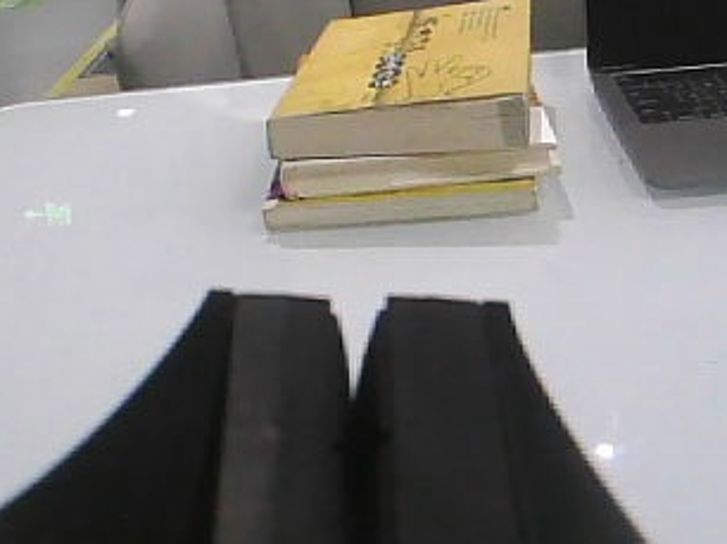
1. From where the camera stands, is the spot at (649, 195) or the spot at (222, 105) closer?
The spot at (649, 195) is nearer the lens.
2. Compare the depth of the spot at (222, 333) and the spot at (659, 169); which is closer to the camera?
The spot at (222, 333), by the look of it.
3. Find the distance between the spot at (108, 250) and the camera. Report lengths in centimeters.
Close to 66.6 cm.
